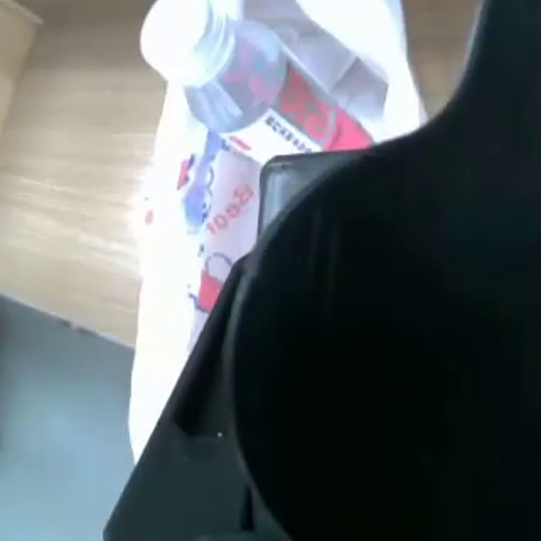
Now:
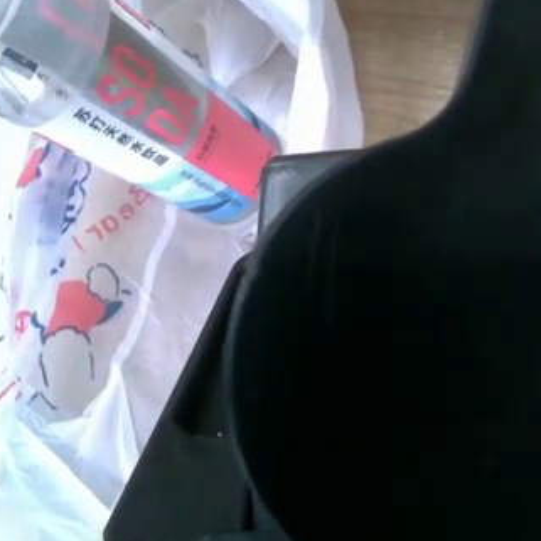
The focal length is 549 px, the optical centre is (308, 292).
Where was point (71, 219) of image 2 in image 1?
[205, 215]
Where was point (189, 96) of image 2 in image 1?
[323, 105]
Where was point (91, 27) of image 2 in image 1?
[280, 63]
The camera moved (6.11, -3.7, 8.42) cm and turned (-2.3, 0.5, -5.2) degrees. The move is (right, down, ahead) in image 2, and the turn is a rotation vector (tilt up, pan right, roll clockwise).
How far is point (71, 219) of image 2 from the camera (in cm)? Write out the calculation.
Same point in image 1: (205, 215)
Lens distortion: small
Without the rotation = (205, 215) rotated by (2.3, -0.5, 5.2) degrees = (208, 183)
Parallax in x = 208 - 71 = 137 px
Pixels from centre = 208 - 308 = -100 px
Depth = (focal length · move right - pixels from centre · move ahead) / parallax = (549 · 6.11 - (-100) · 8.42) / 137 = (3354.39 - (-842)) / 137 = 4196.39 / 137 = 30.6 cm
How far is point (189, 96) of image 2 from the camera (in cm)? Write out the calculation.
Same point in image 1: (323, 105)
Lens distortion: small
Without the rotation = (323, 105) rotated by (2.3, -0.5, 5.2) degrees = (337, 82)
Parallax in x = 337 - 189 = 148 px
Pixels from centre = 337 - 308 = 29 px
Depth = (focal length · move right - pixels from centre · move ahead) / parallax = (549 · 6.11 - 29 · 8.42) / 148 = (3354.39 - 244.18) / 148 = 3110.21 / 148 = 21.0 cm
